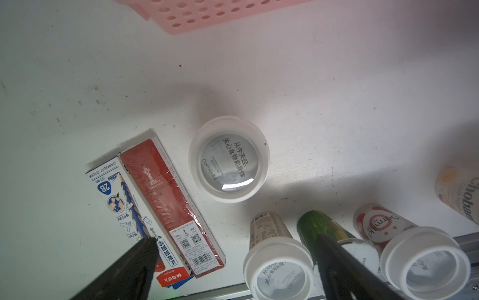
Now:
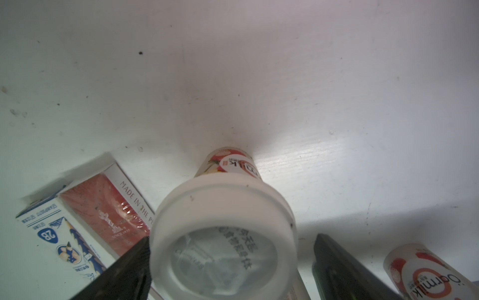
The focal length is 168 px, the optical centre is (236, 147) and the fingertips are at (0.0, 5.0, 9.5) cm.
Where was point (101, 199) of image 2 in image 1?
[146, 157]
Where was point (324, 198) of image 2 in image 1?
[298, 163]
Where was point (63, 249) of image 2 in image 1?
[112, 200]
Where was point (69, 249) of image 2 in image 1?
[117, 200]
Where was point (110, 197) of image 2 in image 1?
[153, 156]
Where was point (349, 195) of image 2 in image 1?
[316, 161]
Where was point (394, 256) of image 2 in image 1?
[358, 213]
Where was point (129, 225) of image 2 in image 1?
[162, 179]
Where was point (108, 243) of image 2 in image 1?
[145, 195]
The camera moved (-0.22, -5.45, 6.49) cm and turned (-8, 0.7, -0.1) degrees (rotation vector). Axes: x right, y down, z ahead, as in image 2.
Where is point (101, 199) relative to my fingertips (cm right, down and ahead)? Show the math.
In image 1: (146, 157)
Lens distortion: small
Without the rotation = (146, 157) rotated by (8, -0.7, 0.1) degrees = (143, 133)
Shift in y = 133 - 199 = -66 px
Pixels from centre = 133 - 147 = -14 px
Depth = (focal length × move down - pixels from centre × move ahead) / shift = (168 × (-5.45) - (-14) × 6.49) / (-66) = (-915.6 - (-90.86)) / (-66) = -824.74 / (-66) = 12.5 cm
Right of the camera ≈ -10.1 cm
Down from the camera ≈ 3.6 cm
From the fingertips = (right, down, depth) - fingertips = (-10.1, 3.6, 12.5) - (0.0, 5.0, 9.5) = (-10.1, -1.4, 3.0) cm
Is that point where the fingertips would close? no
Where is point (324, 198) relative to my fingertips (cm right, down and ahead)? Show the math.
In image 1: (298, 163)
Lens distortion: small
Without the rotation = (298, 163) rotated by (8, -0.7, 0.1) degrees = (295, 140)
Shift in y = 140 - 198 = -58 px
Pixels from centre = 140 - 147 = -7 px
Depth = (focal length × move down - pixels from centre × move ahead) / shift = (168 × (-5.45) - (-7) × 6.49) / (-58) = (-915.6 - (-45.43)) / (-58) = -870.17 / (-58) = 15.0 cm
Right of the camera ≈ 7.8 cm
Down from the camera ≈ 4.2 cm
From the fingertips = (right, down, depth) - fingertips = (7.8, 4.2, 15.0) - (0.0, 5.0, 9.5) = (7.8, -0.8, 5.5) cm
Is that point where the fingertips would close? no
